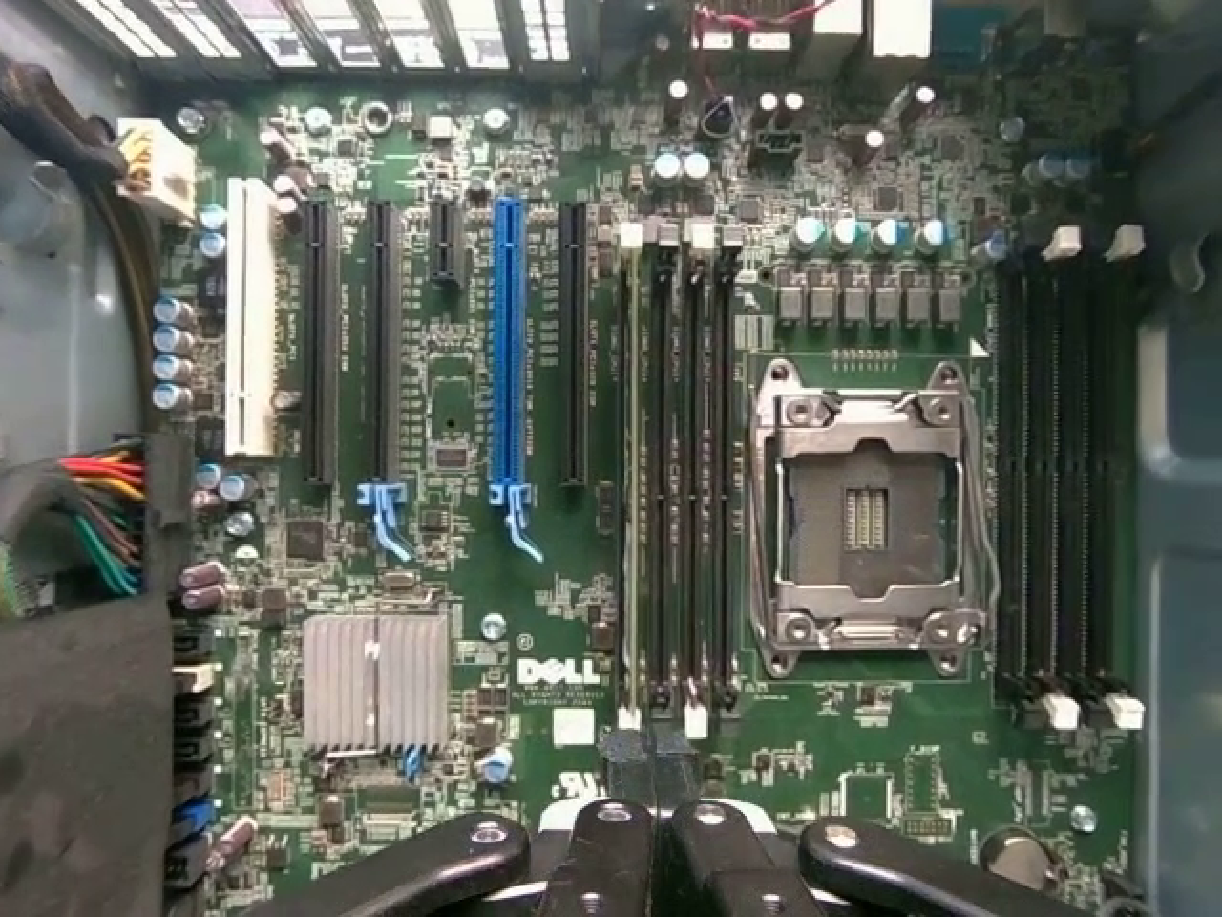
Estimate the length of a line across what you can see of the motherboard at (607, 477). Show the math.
True size: about 30.4 cm
Opposite edges: (196, 482), (1130, 472)
Apparent size = sqrt((1130 - 196)^2 + (482 - 472)^2) = 934 px
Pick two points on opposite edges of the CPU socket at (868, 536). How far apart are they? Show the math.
True size: about 8.4 cm
Opposite edges: (868, 390), (868, 650)
Apparent size = 650 - 390 = 260 px
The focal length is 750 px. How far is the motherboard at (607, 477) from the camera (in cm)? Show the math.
Distance from the camera = focal length * true size / apparent size = 750 * 30.4 / 934 = 24.4 cm
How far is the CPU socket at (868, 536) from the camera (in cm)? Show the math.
Distance from the camera = focal length * true size / apparent size = 750 * 8.4 / 260 = 24.2 cm
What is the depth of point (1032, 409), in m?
0.246
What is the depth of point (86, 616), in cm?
18.6
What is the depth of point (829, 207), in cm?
24.8
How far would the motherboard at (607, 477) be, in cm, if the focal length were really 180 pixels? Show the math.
Distance from the camera = focal length * true size / apparent size = 180 * 30.4 / 934 = 5.9 cm
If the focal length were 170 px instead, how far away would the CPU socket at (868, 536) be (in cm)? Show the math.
Distance from the camera = focal length * true size / apparent size = 170 * 8.4 / 260 = 5.5 cm
